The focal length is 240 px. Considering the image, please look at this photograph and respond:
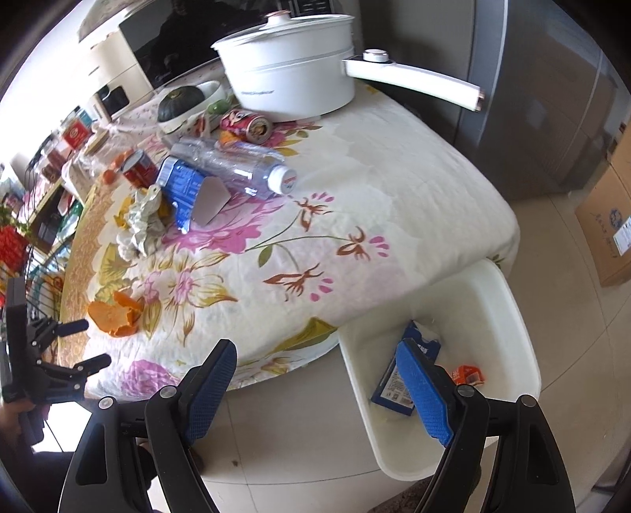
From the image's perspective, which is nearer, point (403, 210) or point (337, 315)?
point (337, 315)

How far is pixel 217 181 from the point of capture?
0.837 ft

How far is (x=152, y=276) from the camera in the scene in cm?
26.8

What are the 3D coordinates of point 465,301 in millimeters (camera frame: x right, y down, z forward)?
(236, 38, 335)

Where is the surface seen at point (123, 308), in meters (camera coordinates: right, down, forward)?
(-0.254, 0.040, 0.243)

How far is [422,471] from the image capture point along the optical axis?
0.177 m

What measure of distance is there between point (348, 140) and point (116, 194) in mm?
502

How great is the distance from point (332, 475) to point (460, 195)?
1.838 feet

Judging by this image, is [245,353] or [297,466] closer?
[245,353]

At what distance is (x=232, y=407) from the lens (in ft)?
1.571

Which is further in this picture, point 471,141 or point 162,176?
point 471,141

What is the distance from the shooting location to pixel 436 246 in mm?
222

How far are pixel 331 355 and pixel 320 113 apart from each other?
0.462 meters

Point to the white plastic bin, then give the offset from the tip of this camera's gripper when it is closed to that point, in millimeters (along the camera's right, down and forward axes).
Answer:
[517, 316], offset (245, 11, 92)

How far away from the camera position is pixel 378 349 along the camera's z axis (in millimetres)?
467

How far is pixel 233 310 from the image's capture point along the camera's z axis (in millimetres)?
228

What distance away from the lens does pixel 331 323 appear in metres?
0.212

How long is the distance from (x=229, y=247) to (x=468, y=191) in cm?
29.5
